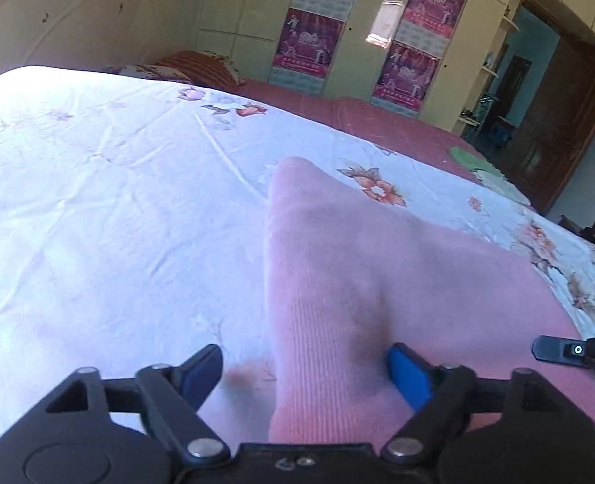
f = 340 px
Question: Ranking the spot at 156,296 and the spot at 301,184 by distance from the camera, which comes out farther?
Answer: spot at 301,184

Question: what depth is the spot at 49,148 at
(in inches) Just the number.
Answer: 9.0

Question: please estimate depth for the spot at 289,404
(in inches) Just the number.
Answer: 4.3

